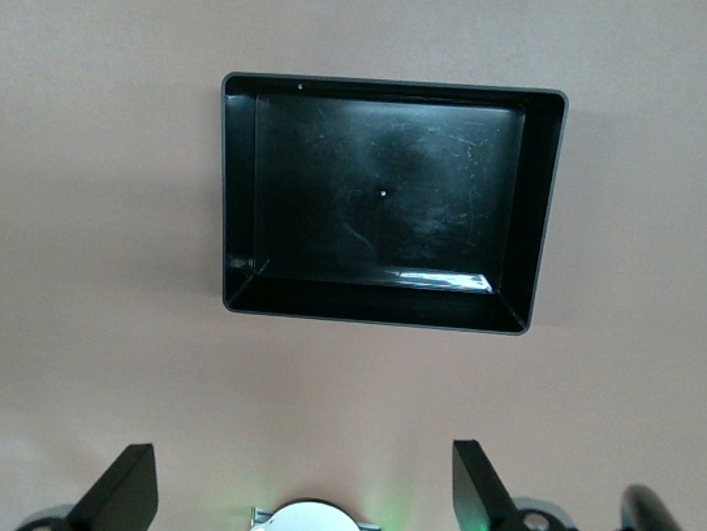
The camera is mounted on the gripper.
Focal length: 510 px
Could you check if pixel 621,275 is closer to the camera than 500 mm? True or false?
False.
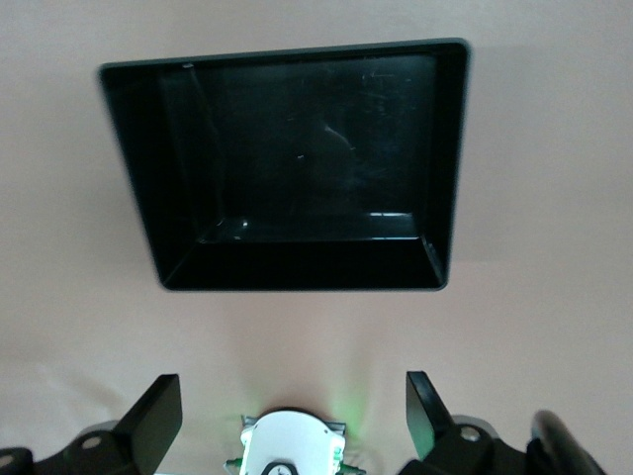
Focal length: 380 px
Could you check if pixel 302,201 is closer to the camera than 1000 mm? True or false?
True.
